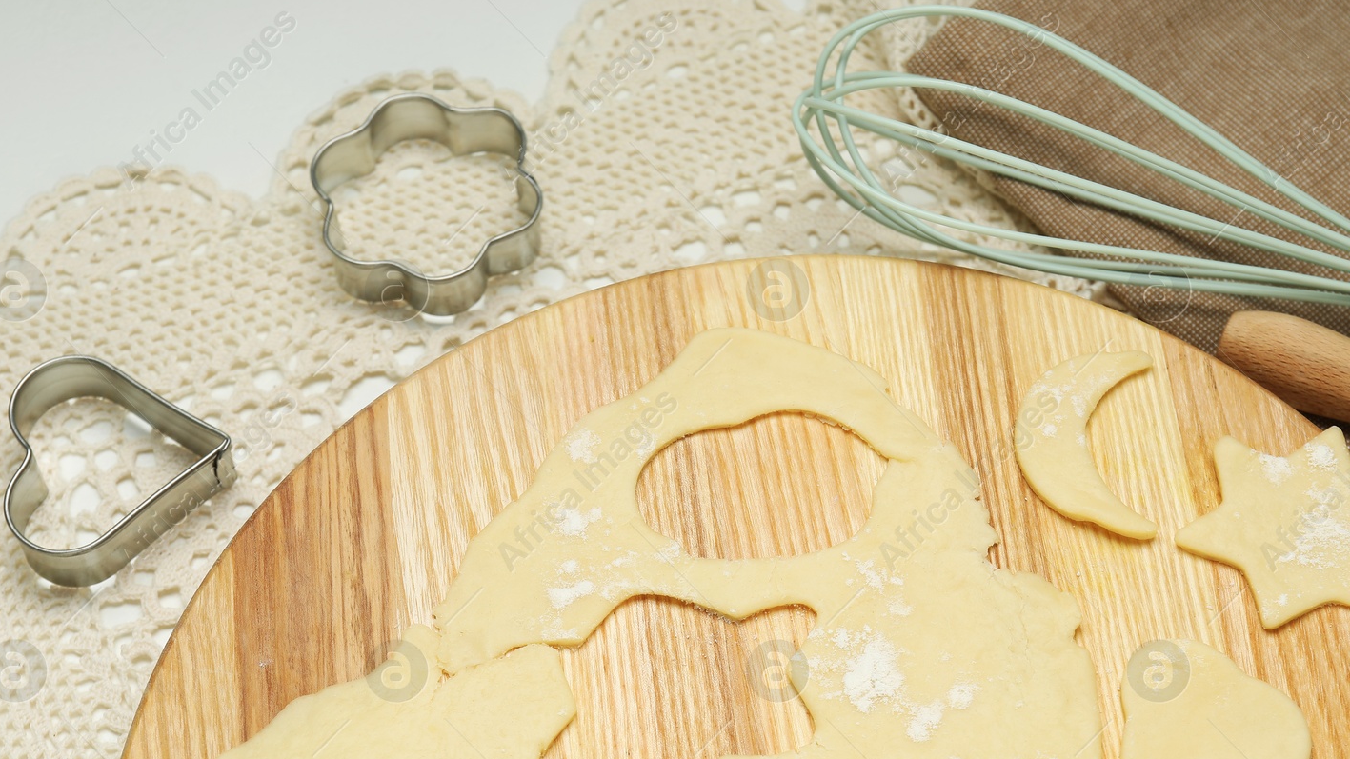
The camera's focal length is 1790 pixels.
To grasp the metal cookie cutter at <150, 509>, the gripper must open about 5 centimeters.
